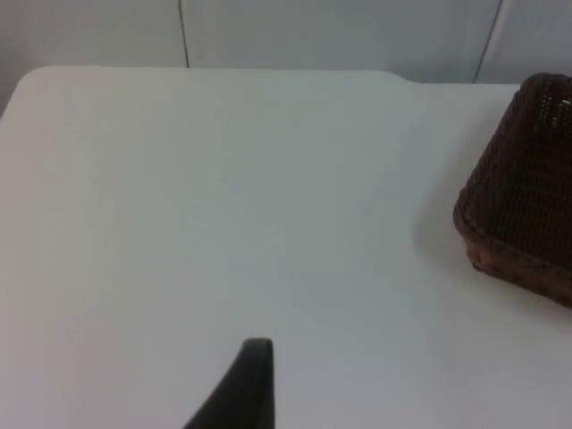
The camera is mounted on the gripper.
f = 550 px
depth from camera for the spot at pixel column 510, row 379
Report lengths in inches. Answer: Depth: 18.6 in.
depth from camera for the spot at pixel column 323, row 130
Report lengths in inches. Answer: Depth: 26.1 in.
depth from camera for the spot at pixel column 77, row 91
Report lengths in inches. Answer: Depth: 27.0 in.
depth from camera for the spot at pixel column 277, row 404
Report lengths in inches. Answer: Depth: 17.6 in.
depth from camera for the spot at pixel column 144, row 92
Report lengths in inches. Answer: Depth: 27.2 in.
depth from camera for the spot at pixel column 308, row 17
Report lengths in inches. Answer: Depth: 27.0 in.
